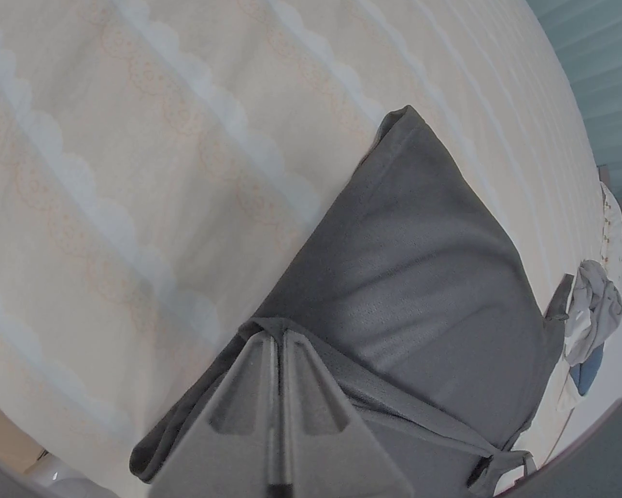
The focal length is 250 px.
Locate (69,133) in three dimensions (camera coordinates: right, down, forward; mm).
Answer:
(-110, -50, 74)

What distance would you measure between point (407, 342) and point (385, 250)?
6.6 cm

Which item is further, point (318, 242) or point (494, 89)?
point (494, 89)

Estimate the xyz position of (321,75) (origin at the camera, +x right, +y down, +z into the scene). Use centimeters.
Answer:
(0.9, -10.3, 12.9)

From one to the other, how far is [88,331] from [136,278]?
37mm

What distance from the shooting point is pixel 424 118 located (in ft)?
0.55

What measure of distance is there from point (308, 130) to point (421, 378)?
0.617 feet

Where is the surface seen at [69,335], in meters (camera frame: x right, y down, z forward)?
(-0.110, 0.046, 0.083)

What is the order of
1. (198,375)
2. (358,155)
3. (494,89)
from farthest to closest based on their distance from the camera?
(494,89) > (358,155) > (198,375)

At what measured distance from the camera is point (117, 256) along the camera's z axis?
0.303 ft

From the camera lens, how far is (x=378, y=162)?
142 mm

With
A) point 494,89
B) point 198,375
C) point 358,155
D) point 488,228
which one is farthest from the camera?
point 494,89

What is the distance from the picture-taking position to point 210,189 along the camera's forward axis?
108mm

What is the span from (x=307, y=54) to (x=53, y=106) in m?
0.14

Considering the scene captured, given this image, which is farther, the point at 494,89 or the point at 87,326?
the point at 494,89

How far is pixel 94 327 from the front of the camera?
0.09m

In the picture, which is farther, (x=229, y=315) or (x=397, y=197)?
(x=397, y=197)

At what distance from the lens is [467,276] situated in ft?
0.61

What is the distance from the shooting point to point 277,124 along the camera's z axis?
0.393 ft

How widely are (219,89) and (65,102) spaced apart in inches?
3.13

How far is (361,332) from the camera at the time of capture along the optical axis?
0.14 meters

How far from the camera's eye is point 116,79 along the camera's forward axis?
0.08m

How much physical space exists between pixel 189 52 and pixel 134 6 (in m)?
0.05
